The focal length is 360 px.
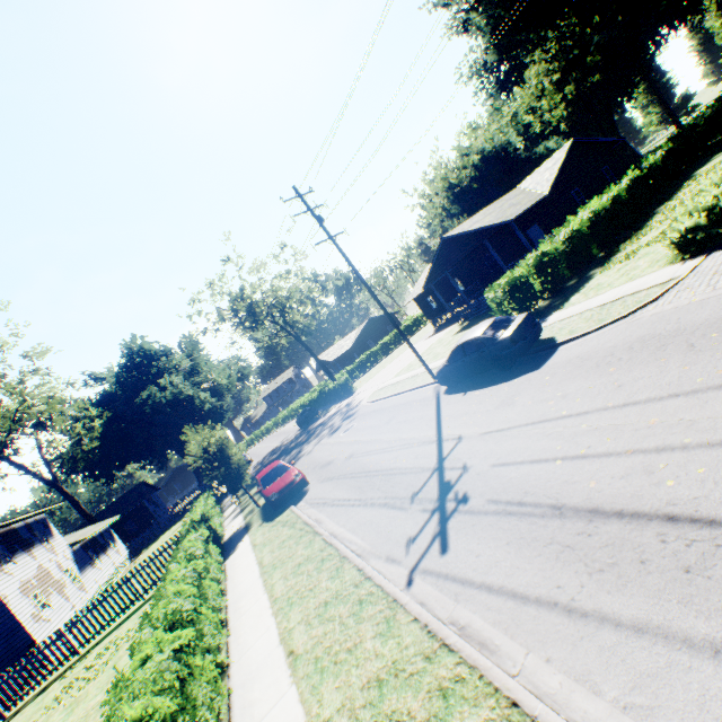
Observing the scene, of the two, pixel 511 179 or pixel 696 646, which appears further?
pixel 511 179

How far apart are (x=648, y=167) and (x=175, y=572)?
33.1 meters

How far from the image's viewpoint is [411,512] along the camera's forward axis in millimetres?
8367

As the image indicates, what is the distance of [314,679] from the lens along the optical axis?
5.57 metres

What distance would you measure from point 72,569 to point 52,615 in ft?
18.8

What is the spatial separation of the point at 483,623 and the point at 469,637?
248 millimetres

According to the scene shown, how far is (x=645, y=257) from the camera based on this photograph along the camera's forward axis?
44.9 feet

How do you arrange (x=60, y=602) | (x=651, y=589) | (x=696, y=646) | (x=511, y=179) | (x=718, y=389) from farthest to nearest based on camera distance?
(x=511, y=179) > (x=60, y=602) > (x=718, y=389) > (x=651, y=589) > (x=696, y=646)

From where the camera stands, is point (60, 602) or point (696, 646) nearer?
point (696, 646)

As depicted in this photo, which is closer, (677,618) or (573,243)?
(677,618)

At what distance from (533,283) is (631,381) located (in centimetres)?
1161

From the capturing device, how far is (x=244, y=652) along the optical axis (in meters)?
7.58

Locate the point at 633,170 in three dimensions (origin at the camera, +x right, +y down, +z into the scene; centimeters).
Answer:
(1765, -1232, 2339)

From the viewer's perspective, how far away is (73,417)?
53.4 meters

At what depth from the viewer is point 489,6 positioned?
120 ft

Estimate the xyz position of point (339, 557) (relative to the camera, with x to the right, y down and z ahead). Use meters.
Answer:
(-0.52, 4.63, 8.48)

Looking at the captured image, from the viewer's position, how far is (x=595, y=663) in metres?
3.49

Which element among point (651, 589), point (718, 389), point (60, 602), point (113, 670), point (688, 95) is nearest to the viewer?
point (651, 589)

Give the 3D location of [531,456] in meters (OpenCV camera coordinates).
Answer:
(3.39, 1.89, 7.16)

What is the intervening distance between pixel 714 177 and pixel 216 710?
66.4 feet

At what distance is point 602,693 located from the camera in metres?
3.26

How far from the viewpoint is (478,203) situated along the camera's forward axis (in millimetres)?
56750

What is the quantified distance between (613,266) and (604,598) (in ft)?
51.4
